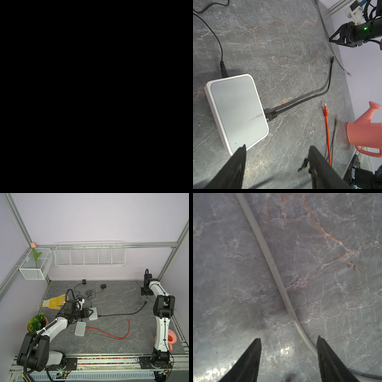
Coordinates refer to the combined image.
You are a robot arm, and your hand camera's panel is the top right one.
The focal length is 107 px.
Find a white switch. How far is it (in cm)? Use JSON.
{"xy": [236, 110], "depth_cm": 15.9}
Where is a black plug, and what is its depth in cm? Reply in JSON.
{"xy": [271, 116], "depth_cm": 20.8}
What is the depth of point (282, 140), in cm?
23.2
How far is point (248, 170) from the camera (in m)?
0.18
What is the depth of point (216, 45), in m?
0.18
